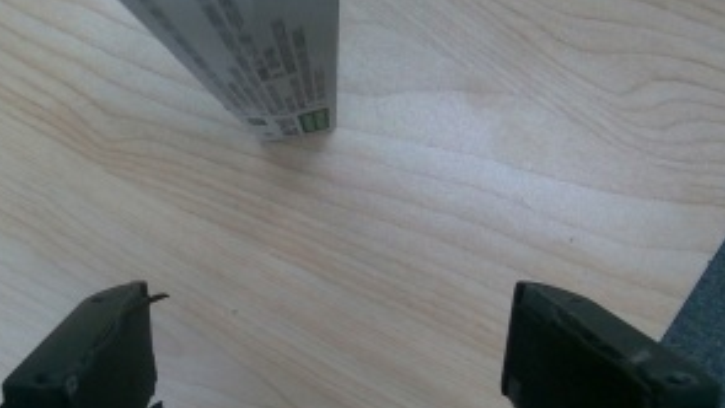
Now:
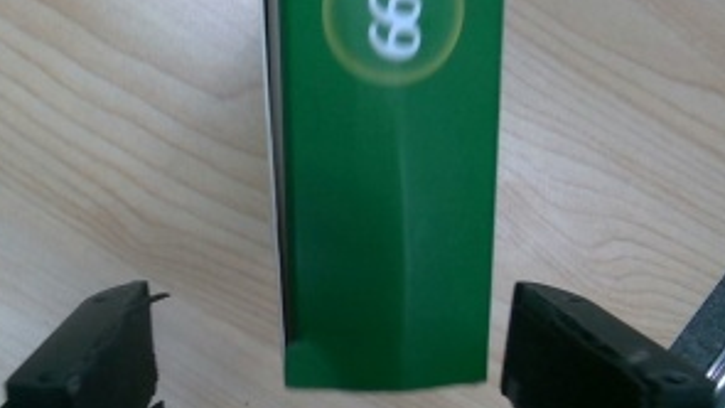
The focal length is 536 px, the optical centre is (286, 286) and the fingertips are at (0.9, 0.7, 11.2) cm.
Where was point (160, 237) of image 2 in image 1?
[126, 130]
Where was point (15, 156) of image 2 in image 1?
out of view
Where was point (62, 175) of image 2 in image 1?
[20, 74]
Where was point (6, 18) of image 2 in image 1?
out of view
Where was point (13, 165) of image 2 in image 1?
out of view
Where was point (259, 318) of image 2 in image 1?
[240, 211]
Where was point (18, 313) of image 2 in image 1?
out of view
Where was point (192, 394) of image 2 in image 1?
[174, 305]
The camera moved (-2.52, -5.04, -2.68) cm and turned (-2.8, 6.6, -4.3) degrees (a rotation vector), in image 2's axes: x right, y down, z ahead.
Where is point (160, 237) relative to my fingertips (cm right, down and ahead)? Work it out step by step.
Match in image 1: (126, 130)
Lens distortion: small
With the camera's turn undone = (126, 130) rotated by (2.8, -6.6, 4.3) degrees = (67, 79)
Disparity in y = 79 − 237 = -158 px
Pixels from centre = 79 − 286 = -207 px
Depth = (focal length × move down − pixels from centre × move ahead) ÷ disparity = (536 × (-5.04) − (-207) × (-2.68)) ÷ (-158) = (-2701.44 − 554.76) ÷ (-158) = -3256.2 ÷ (-158) = 20.6 cm
Right of the camera = (x − centre x) × depth ÷ focal length = (160 − 286) × 20.6 ÷ 536 = -4.8 cm
Down from the camera = (y − centre y) × depth ÷ focal length = (237 − 286) × 20.6 ÷ 536 = -1.9 cm
From the fingertips = (right, down, depth) − fingertips = (-4.8, -1.9, 20.6) − (0.9, 0.7, 11.2) = (-5.7, -2.6, 9.4) cm
Between the fingers? no
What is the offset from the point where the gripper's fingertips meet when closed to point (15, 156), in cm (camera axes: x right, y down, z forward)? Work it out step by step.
Match in image 1: out of view, so can't triangulate
Depth by eye ≈ 19.7 cm
Right of the camera = (x − centre x) × depth ÷ focal length = (15 − 286) × 19.7 ÷ 536 = -10.0 cm
Down from the camera = (y − centre y) × depth ÷ focal length = (156 − 286) × 19.7 ÷ 536 = -4.8 cm
From the fingertips = (right, down, depth) − fingertips = (-10.0, -4.8, 19.7) − (0.9, 0.7, 11.2) = (-10.9, -5.5, 8.5) cm
Between the fingers? no
